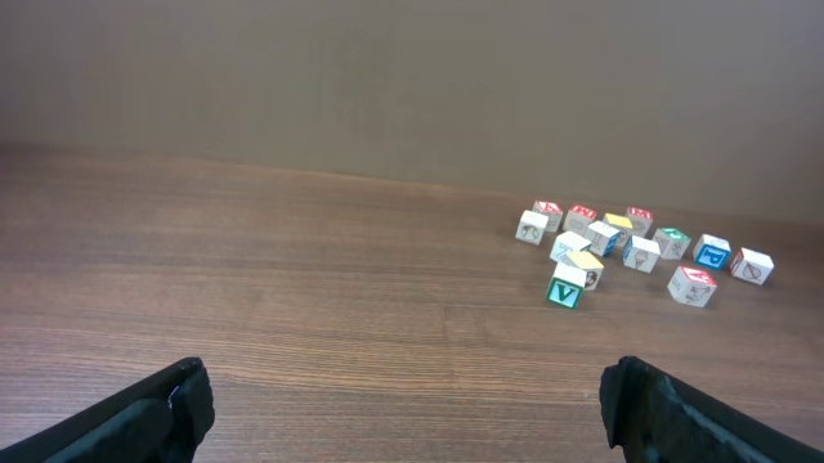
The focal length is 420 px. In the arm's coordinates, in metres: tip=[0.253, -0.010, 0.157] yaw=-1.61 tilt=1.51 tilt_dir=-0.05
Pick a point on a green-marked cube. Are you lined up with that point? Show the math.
Green-marked cube: at (564, 290)
Where the gripper would land if it went straight down: below the image
Offset right in the image: about 0.173 m
Offset up in the image: about 0.262 m
Image right, in the arm's axes = (cos(yaw), sin(yaw)) = (cos(-1.61), sin(-1.61)) = (-0.039, -0.999)
Image up, in the arm's axes = (-sin(yaw), cos(yaw)) = (0.999, -0.039)
Move = offset right * image right + offset up * image up = 0.173 * (-0.039, -0.999) + 0.262 * (0.999, -0.039) = (0.255, -0.183) m
Target = tip + move = (0.253, -0.010) + (0.255, -0.183) = (0.508, -0.193) m
Distance to move = sqrt(0.255^2 + (-0.183)^2) = 0.314 m
Lined up (within 0.02 m)? 0.314 >= 0.02, so no
